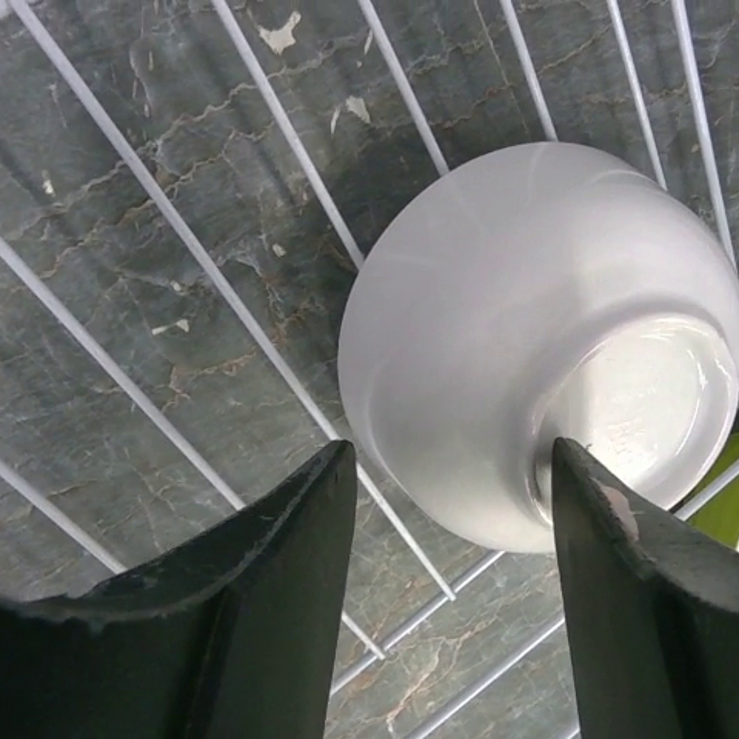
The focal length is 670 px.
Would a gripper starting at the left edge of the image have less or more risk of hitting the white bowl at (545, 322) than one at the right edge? less
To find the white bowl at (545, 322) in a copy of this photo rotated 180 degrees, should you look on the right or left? left
